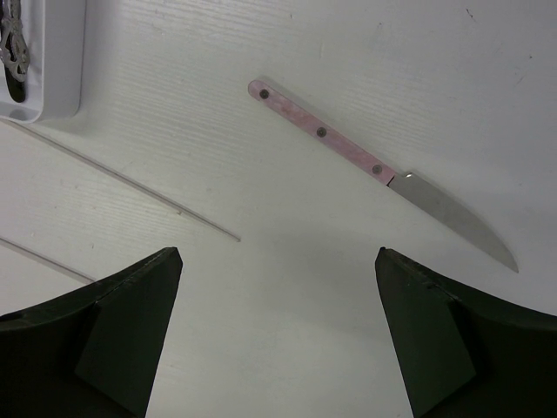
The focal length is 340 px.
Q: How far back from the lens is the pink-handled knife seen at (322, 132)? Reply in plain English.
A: The distance from the camera to the pink-handled knife seen at (322, 132) is 23.5 cm.
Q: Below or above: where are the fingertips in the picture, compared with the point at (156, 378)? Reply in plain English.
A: In the picture, the fingertips are above the point at (156, 378).
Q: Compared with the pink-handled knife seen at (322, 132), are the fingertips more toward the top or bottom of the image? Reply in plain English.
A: The fingertips are closer to the bottom edge than the pink-handled knife seen at (322, 132).
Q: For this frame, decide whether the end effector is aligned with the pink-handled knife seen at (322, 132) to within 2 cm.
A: No
